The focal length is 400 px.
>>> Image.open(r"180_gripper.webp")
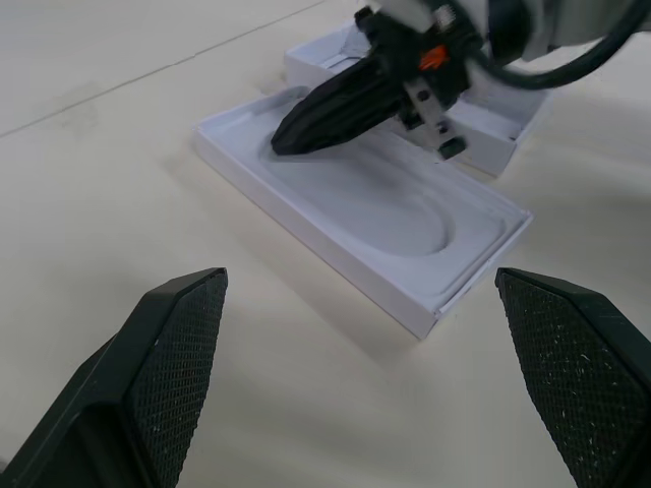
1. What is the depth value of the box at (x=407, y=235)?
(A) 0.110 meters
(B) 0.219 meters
B
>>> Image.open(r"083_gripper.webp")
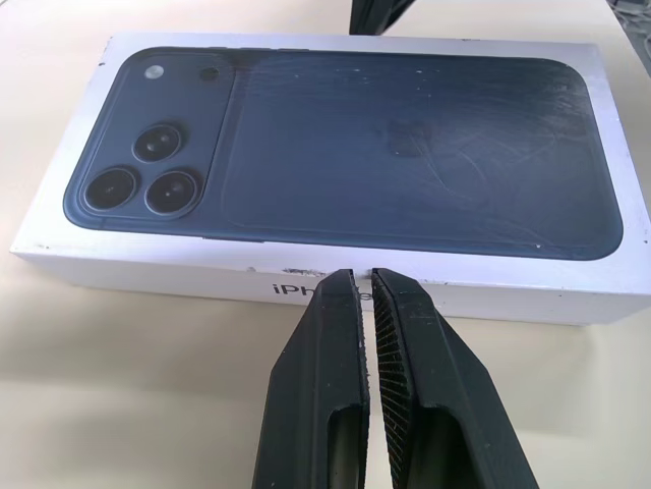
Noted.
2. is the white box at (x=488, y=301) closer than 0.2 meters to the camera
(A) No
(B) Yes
B
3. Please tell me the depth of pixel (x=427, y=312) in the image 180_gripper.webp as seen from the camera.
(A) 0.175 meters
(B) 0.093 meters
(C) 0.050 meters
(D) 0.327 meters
A
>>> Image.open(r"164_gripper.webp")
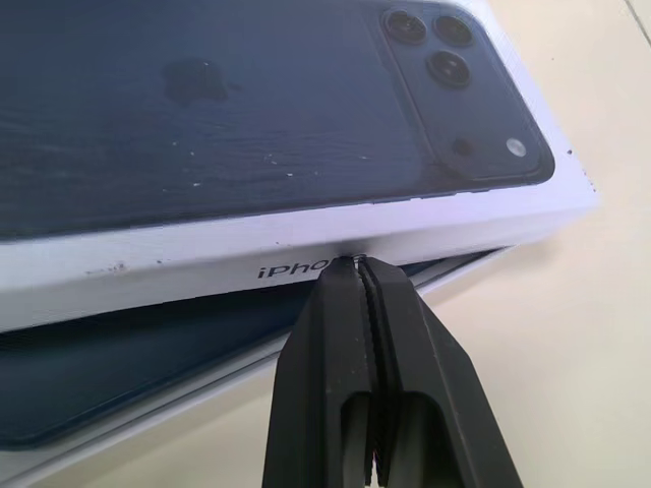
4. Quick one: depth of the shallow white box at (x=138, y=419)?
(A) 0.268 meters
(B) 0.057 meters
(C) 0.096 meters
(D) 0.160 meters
C
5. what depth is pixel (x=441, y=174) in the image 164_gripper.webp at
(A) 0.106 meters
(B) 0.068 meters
A
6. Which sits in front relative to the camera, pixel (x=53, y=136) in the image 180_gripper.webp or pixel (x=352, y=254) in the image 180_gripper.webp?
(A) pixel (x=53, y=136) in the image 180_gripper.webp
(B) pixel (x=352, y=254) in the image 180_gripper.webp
B
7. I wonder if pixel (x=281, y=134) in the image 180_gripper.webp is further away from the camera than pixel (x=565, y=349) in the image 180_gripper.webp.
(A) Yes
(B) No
A
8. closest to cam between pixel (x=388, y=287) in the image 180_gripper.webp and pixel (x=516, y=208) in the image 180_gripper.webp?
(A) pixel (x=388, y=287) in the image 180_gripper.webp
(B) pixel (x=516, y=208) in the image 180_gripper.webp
A
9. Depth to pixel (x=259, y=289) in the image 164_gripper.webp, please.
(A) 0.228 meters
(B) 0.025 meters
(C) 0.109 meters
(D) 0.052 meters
C
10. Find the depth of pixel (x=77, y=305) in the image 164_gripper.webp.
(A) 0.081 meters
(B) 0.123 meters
A
